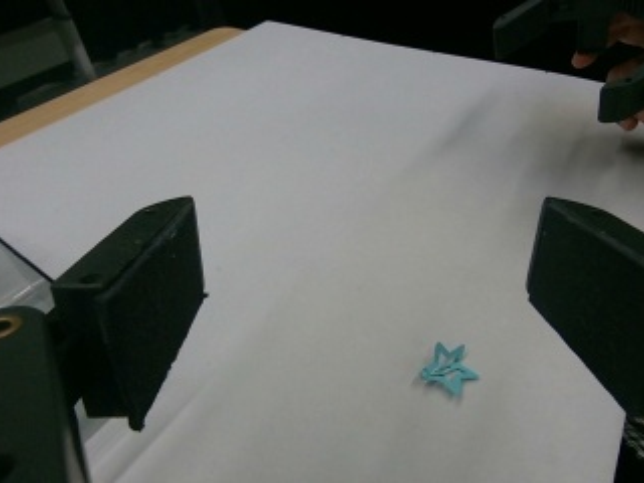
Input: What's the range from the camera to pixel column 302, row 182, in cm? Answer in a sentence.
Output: The range from the camera to pixel column 302, row 182 is 34.0 centimeters.
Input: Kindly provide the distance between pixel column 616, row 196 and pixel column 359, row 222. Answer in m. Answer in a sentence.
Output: The segment joining pixel column 616, row 196 and pixel column 359, row 222 has a length of 0.186 meters.
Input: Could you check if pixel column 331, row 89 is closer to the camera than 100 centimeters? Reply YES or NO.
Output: YES
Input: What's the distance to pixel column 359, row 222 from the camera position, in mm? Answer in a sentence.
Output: In this image, the depth of pixel column 359, row 222 is roughly 300 millimeters.
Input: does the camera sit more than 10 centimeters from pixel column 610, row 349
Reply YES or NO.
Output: NO
